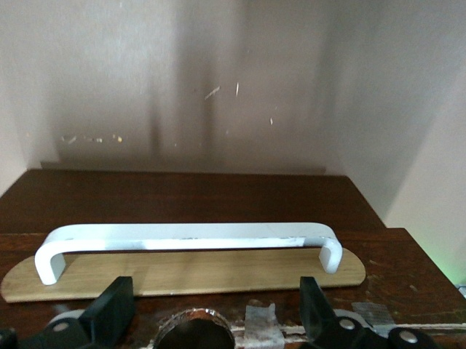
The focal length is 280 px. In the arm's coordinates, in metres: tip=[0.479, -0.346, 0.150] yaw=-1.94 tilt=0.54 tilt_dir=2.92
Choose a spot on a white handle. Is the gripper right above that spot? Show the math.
White handle: at (186, 237)
Going straight down, the gripper lands at: (217, 277)
Error right in the image ≈ -0.015 m
Error up in the image ≈ 0.033 m
Image right, in the arm's axes = (cos(yaw), sin(yaw)) = (cos(-1.94), sin(-1.94)) = (-0.361, -0.933)
Image up, in the arm's axes = (-sin(yaw), cos(yaw)) = (0.933, -0.361)
Move = error right · image right + error up · image up = -0.015 · (-0.361, -0.933) + 0.033 · (0.933, -0.361) = (0.036, 0.002) m
Goal = tip + move = (0.479, -0.346) + (0.036, 0.002) = (0.515, -0.344) m
Length of the move = √(0.036² + 0.002²) = 0.036 m
Lined up (within 0.02 m)? 0.036 ≥ 0.02, so no
